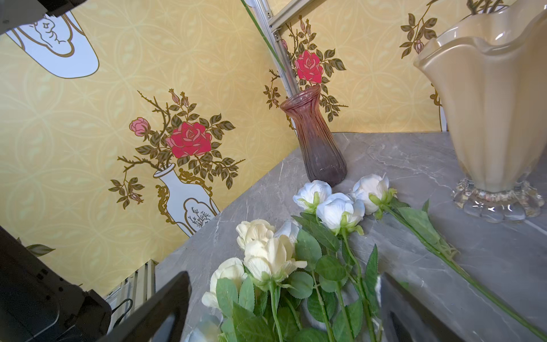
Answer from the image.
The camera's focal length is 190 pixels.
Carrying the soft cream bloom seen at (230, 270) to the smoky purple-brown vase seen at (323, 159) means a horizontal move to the right in the frame.
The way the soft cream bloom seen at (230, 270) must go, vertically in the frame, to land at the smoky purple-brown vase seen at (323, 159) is up.
